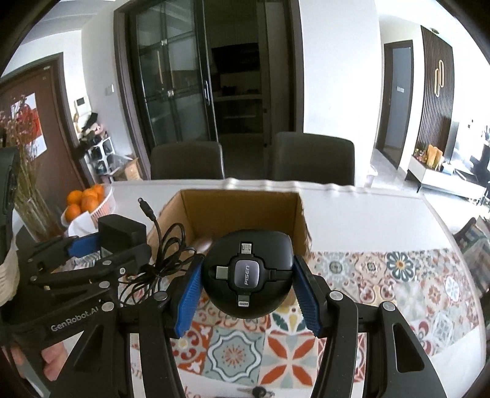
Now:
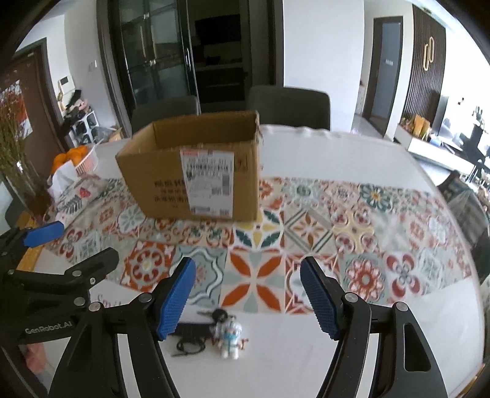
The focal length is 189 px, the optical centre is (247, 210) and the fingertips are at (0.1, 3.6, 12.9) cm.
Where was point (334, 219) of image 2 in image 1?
[363, 297]
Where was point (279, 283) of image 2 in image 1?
[312, 363]
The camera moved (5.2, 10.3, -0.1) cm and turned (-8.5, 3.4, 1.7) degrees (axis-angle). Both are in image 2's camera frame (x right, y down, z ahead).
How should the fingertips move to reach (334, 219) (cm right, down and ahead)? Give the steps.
In image 1: (363, 297)
Lens distortion: too large to triangulate
Estimated depth ≈ 33.6 cm
Right of the camera ≈ 16.7 cm
Down from the camera ≈ 1.7 cm
From the fingertips = (right, down, depth) − fingertips = (16.7, 1.7, 33.6) − (0.1, 3.6, 12.9) = (16.6, -1.9, 20.7) cm
Between the fingers? no
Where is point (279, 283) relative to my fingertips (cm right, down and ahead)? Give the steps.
In image 1: (312, 363)
Lens distortion: too large to triangulate
Estimated depth ≈ 26.3 cm
Right of the camera ≈ 4.7 cm
Down from the camera ≈ 10.8 cm
From the fingertips = (right, down, depth) − fingertips = (4.7, 10.8, 26.3) − (0.1, 3.6, 12.9) = (4.6, 7.2, 13.4) cm
Between the fingers? no
